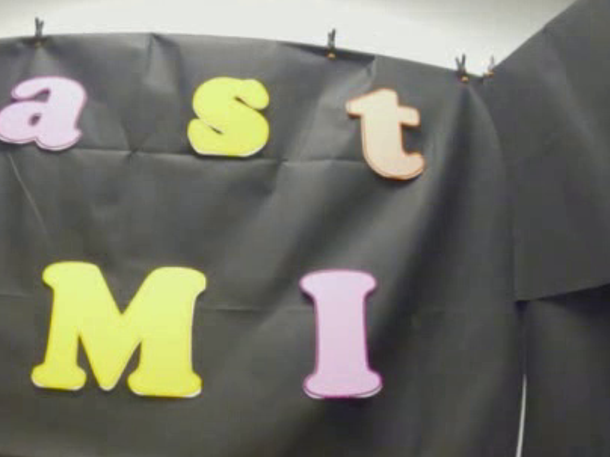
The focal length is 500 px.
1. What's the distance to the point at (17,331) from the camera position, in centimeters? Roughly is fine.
88 cm or so.
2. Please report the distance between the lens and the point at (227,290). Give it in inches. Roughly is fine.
About 41 in.
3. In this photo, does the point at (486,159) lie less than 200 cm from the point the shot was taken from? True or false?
true
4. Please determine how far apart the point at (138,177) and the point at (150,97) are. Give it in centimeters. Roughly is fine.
I'd say 28 cm.
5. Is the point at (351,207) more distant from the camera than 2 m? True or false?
false
